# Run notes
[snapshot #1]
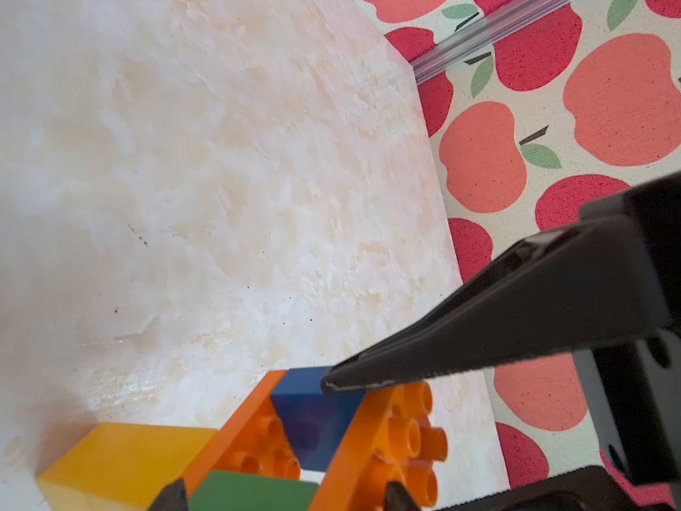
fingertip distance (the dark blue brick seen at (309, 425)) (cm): 4
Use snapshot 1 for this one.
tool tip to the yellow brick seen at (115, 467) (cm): 8
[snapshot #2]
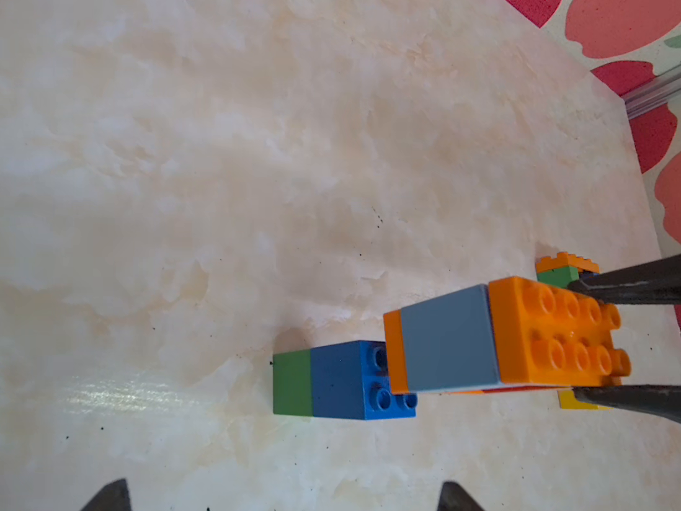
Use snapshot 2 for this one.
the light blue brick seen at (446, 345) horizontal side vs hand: right
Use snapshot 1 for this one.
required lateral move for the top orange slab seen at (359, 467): right
